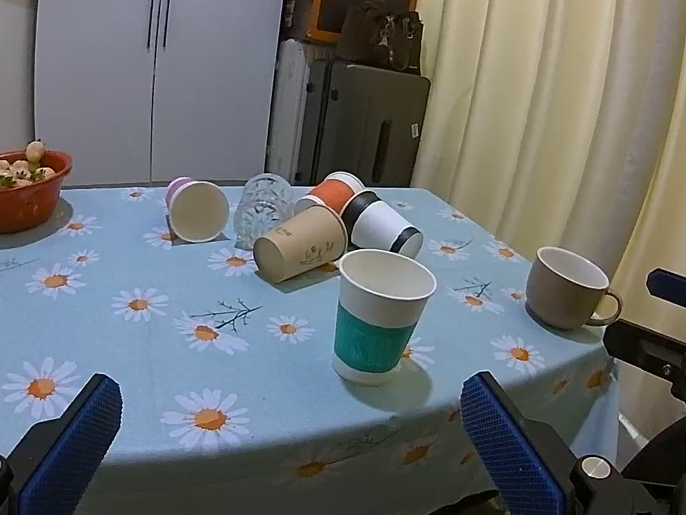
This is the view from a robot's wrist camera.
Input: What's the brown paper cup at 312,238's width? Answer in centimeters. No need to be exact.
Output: ~6 cm
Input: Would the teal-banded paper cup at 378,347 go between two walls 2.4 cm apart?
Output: No
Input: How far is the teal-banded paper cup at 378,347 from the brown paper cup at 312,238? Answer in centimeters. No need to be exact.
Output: ~17 cm
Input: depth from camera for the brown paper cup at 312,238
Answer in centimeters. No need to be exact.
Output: ~45 cm
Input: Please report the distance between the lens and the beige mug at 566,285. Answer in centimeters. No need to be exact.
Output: ~40 cm
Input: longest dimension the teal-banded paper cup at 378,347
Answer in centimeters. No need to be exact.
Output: ~11 cm
